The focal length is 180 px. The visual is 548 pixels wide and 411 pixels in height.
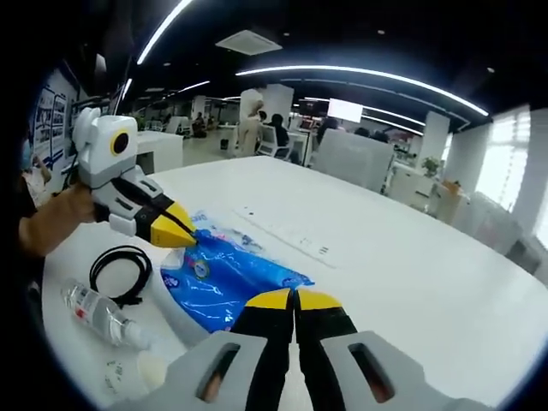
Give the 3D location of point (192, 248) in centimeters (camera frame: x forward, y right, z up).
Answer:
(14.4, -8.9, -3.6)

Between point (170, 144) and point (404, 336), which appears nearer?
point (404, 336)

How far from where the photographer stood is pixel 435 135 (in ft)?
11.175

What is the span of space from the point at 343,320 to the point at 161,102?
6295 mm

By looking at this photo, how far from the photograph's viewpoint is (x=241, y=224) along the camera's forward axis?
36.7cm

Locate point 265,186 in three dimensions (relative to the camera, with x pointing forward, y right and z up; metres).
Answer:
(0.578, -0.080, 0.073)

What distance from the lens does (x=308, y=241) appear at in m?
0.349

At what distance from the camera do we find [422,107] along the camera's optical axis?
10.926 feet

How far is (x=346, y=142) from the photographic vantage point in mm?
1020

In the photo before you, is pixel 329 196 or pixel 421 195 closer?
pixel 329 196

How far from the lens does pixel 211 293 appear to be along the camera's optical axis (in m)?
0.125

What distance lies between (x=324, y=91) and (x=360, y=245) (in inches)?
191.56

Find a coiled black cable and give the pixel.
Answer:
[120,273]

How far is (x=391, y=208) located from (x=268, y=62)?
174.27 inches

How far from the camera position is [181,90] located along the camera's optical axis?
3.874m

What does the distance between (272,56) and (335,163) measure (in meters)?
3.703

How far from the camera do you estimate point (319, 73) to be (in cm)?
353.0

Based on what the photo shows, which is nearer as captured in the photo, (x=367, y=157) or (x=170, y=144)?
(x=367, y=157)
